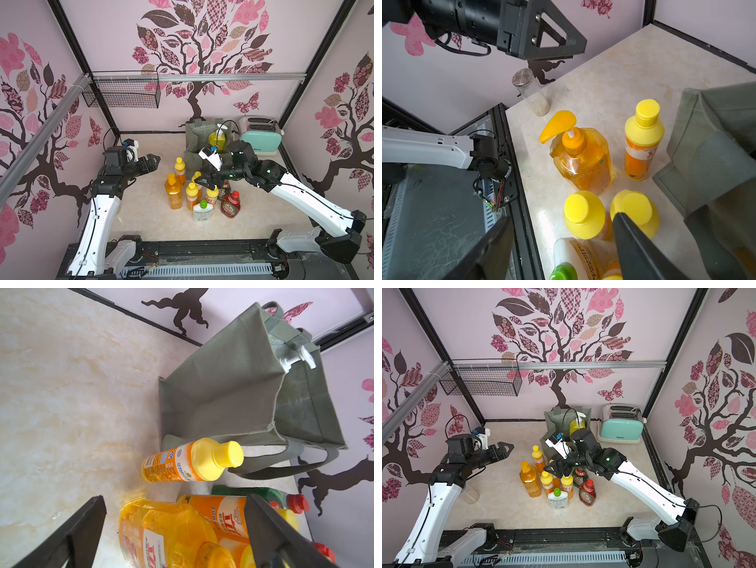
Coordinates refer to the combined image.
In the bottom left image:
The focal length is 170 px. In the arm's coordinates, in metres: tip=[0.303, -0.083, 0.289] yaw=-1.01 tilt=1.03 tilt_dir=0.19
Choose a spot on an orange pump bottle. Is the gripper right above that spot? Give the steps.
Orange pump bottle: pixel (160, 527)
Going straight down, the gripper lands at: (94, 502)
Gap right in the image ≈ 0.053 m
Gap up in the image ≈ -0.025 m
Image right, in the arm's axes = (cos(yaw), sin(yaw)) = (cos(-1.01), sin(-1.01)) = (0.532, -0.847)
Image up, in the arm's axes = (-sin(yaw), cos(yaw)) = (0.847, 0.532)
Move = gap right * image right + gap up * image up = 0.053 * (0.532, -0.847) + (-0.025) * (0.847, 0.532) = (0.007, -0.058) m
New position = tip + move = (0.303, -0.083) + (0.007, -0.058) = (0.310, -0.141) m
Distance to move = sqrt(0.007^2 + (-0.058)^2) = 0.058 m
Lined up (within 0.02 m)? 0.058 >= 0.02, so no
